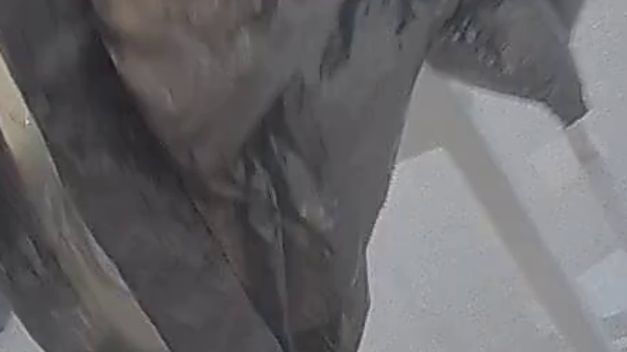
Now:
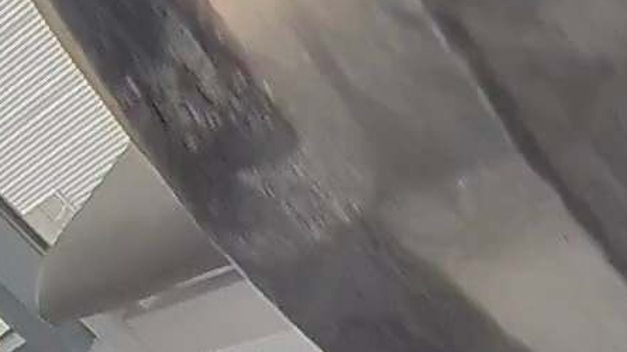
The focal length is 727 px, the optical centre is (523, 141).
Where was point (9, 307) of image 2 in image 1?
out of view
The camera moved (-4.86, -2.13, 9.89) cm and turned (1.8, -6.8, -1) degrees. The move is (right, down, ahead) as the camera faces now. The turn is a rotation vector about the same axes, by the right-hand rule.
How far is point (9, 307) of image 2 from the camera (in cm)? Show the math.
Match in image 1: out of view, so can't triangulate
Depth by eye ≈ 108.7 cm
